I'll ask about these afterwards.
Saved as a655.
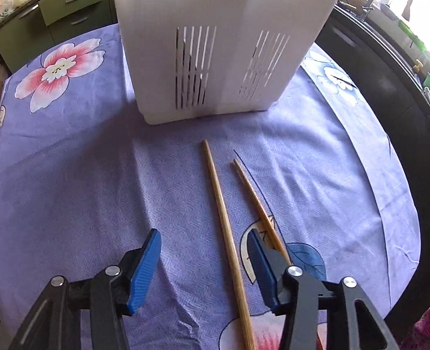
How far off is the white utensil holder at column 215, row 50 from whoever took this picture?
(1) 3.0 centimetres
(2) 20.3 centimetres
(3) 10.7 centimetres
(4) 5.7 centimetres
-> 3
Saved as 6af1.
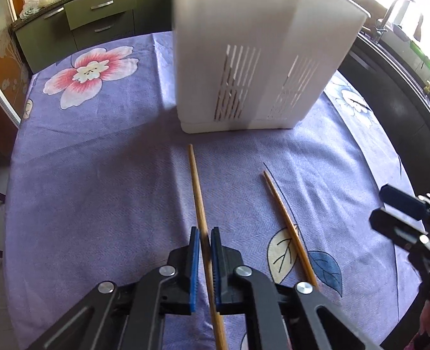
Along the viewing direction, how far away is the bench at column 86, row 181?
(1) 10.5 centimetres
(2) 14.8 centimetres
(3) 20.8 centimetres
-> 2
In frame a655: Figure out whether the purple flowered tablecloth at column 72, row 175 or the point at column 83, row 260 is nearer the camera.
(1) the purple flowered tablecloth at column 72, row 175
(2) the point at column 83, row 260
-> 2
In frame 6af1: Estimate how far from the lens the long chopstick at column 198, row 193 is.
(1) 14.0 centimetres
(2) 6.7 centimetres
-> 1
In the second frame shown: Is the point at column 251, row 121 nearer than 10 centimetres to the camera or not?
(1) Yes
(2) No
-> 2
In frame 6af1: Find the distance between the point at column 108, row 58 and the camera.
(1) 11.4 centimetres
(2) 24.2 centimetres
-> 2
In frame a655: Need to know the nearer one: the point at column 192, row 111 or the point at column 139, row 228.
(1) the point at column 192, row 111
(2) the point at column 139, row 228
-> 2
